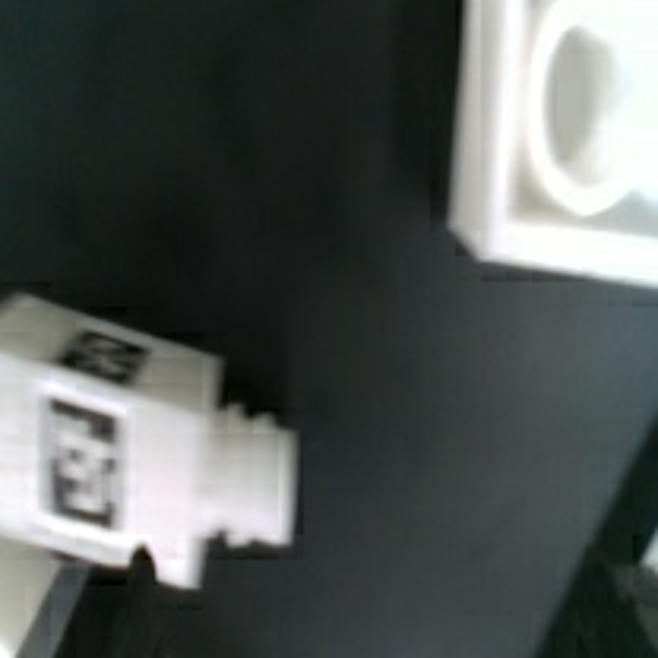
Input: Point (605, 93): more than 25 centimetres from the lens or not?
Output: no
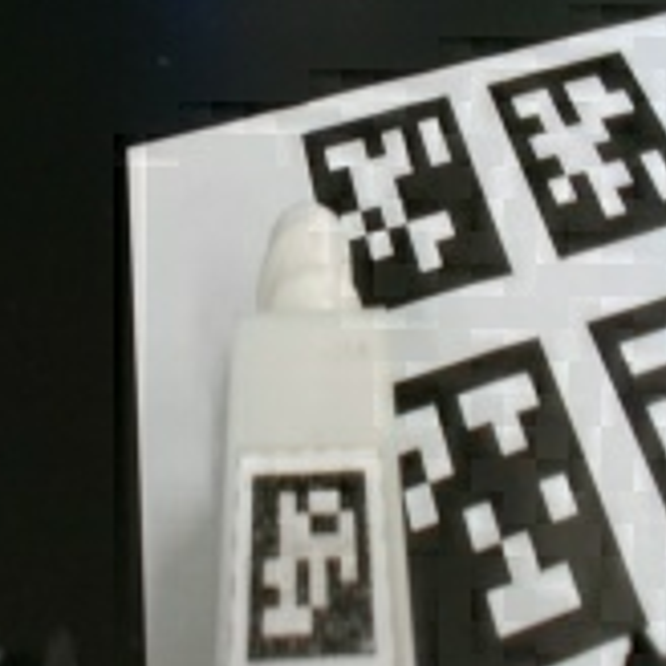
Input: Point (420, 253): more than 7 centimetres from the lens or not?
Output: yes
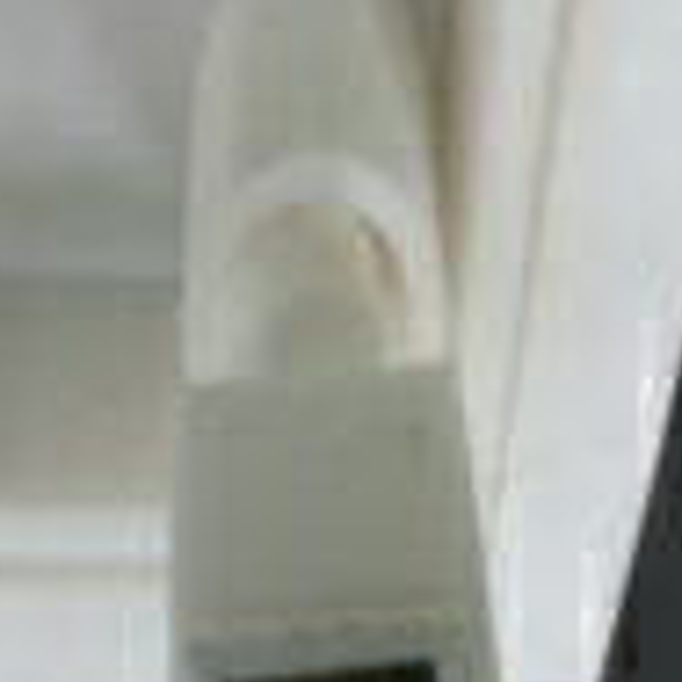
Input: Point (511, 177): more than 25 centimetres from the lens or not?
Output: no
